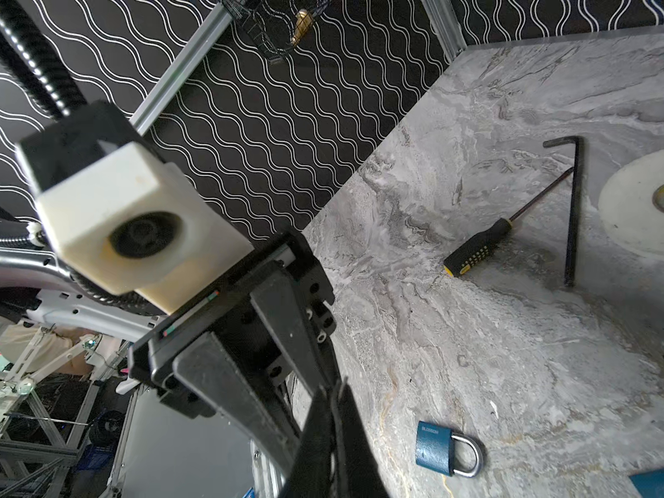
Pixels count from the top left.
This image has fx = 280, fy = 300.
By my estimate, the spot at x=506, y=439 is 260 mm from the camera.
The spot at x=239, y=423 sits 109 mm from the camera.
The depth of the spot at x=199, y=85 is 547 mm.
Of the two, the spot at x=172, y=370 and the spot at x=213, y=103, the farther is the spot at x=213, y=103.
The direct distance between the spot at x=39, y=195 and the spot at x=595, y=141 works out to 491 mm.
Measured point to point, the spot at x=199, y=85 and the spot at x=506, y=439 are 694 mm apart.
